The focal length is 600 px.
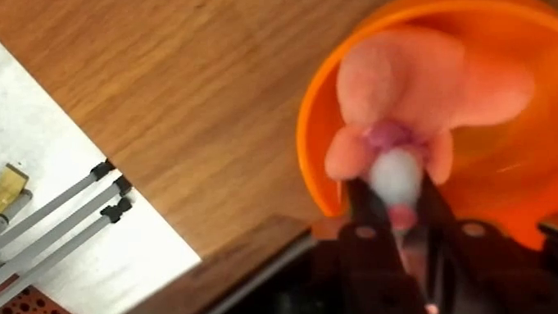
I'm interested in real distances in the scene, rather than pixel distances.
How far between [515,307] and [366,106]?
0.07 meters

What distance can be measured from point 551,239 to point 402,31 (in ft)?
0.24

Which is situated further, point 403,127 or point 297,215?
point 297,215

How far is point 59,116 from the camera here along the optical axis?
3.701ft

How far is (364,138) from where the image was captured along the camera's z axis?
16.0 cm

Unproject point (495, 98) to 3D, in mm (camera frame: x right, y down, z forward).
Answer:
(64, -17, 176)

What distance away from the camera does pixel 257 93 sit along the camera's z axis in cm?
21.3

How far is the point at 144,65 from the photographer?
218 millimetres

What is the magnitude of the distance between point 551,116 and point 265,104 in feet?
0.31

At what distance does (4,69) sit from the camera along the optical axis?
1097 millimetres

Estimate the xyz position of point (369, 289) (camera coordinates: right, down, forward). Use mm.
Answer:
(15, 22, 100)

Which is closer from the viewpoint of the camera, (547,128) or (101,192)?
(547,128)

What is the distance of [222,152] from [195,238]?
45 millimetres

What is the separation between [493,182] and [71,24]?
0.521 ft

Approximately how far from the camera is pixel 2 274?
3.289ft

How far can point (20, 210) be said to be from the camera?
1230 mm

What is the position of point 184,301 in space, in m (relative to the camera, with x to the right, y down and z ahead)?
(-0.016, 0.025, 0.105)

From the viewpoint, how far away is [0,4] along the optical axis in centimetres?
21.9

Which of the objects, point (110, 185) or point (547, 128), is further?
point (110, 185)

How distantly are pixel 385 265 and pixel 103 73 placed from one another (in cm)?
14.9

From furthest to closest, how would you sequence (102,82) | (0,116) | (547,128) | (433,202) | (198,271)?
1. (0,116)
2. (102,82)
3. (547,128)
4. (433,202)
5. (198,271)

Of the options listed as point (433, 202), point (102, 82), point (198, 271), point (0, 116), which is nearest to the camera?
point (198, 271)

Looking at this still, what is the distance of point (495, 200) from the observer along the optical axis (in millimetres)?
203
